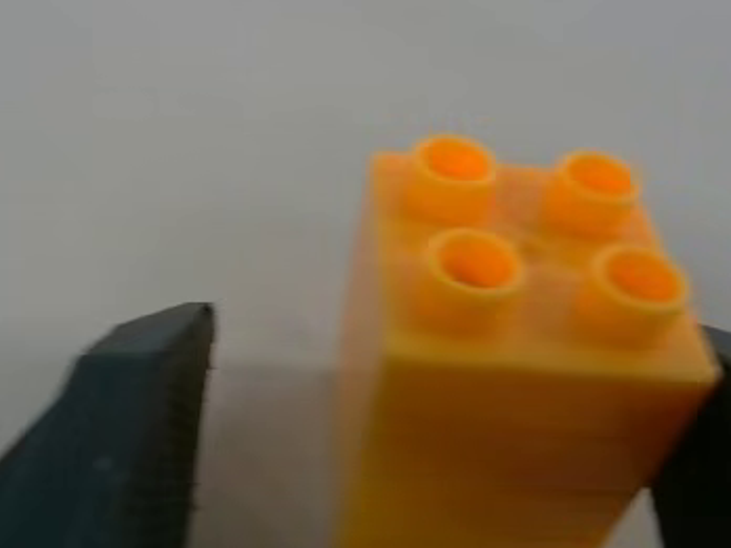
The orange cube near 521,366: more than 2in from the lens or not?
Yes.
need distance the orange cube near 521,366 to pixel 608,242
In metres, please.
0.022m.
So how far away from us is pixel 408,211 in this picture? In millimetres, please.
89mm.
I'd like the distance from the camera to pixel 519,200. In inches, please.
3.7in.
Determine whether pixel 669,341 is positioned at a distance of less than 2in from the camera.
No.
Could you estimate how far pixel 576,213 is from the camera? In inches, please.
3.5in.
